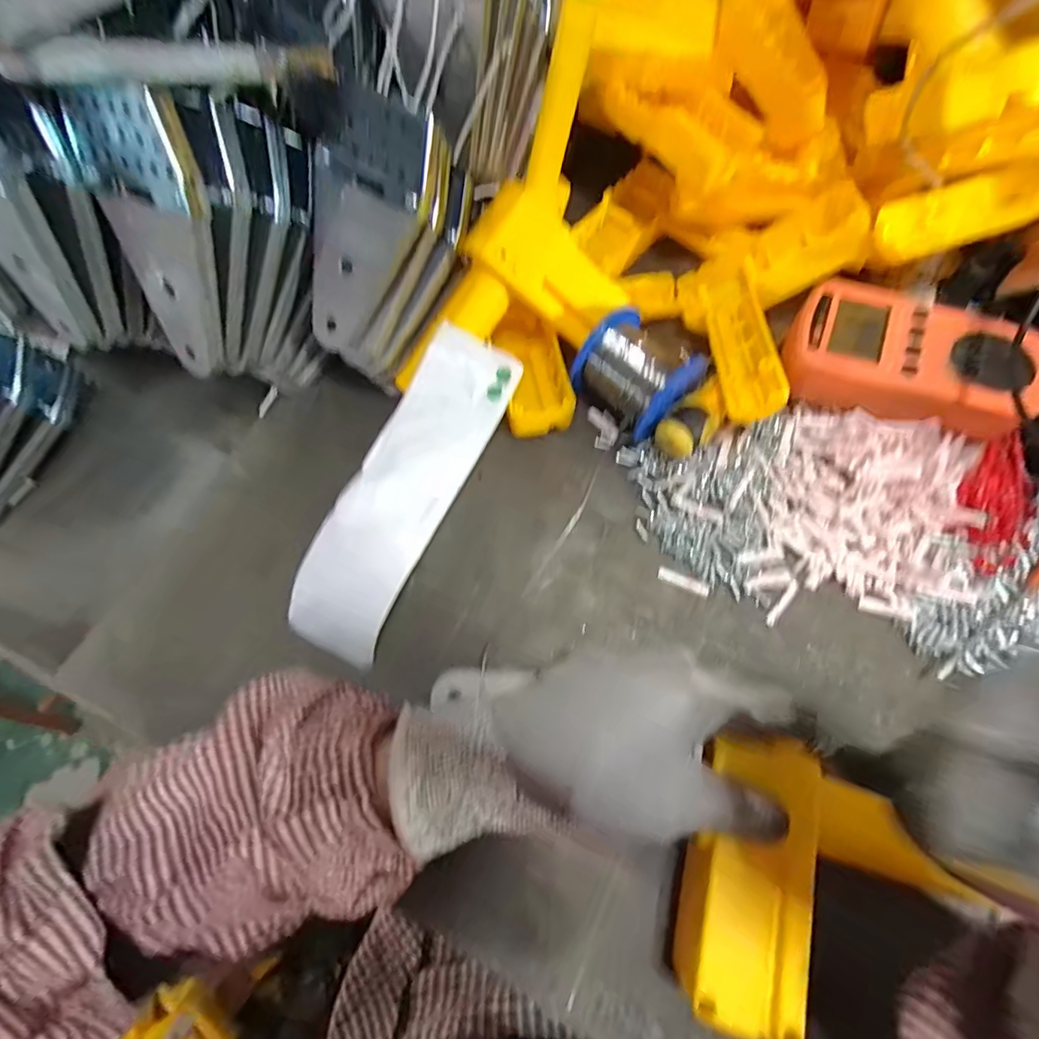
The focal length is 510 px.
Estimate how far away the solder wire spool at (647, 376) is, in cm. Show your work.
Opposite edges: (591, 330), (676, 406)
Physical size ~ 7.4 cm
Size in pixels = sqrt((676 - 591)**2 + (406 - 330)**2) = 114 px
Depth = focal length * physical size / size in pixels = 510 * 7.4 / 114 = 33.1 cm
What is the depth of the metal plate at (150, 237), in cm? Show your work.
Opposite edges: (108, 84), (222, 371)
Physical size ~ 16.4 cm
Size in pixels = sqrt((222 - 108)**2 + (371 - 84)**2) = 309 px
Depth = focal length * physical size / size in pixels = 510 * 16.4 / 309 = 27.1 cm
